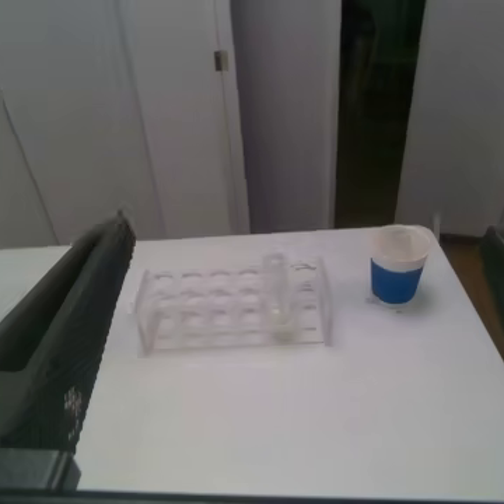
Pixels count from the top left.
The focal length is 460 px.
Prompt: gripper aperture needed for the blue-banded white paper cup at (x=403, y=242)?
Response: Approx. 6cm.

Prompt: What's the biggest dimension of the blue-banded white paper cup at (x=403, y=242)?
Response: Approx. 10cm.

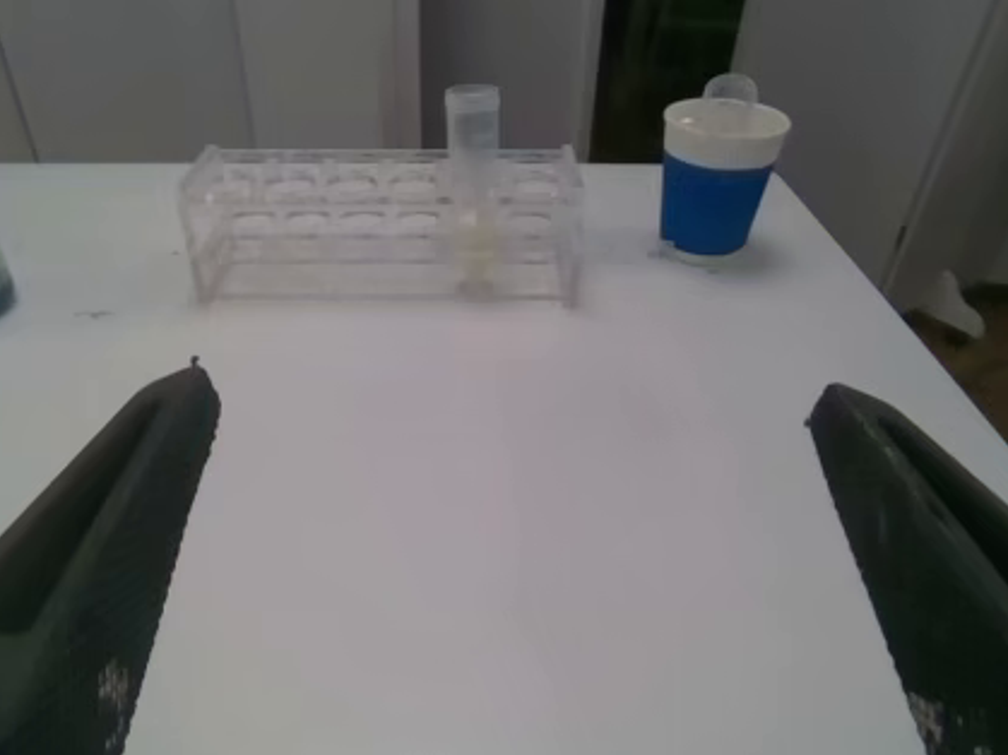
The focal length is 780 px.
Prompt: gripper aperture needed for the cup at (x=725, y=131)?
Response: Approx. 7cm.

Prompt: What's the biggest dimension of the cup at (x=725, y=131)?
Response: Approx. 12cm.

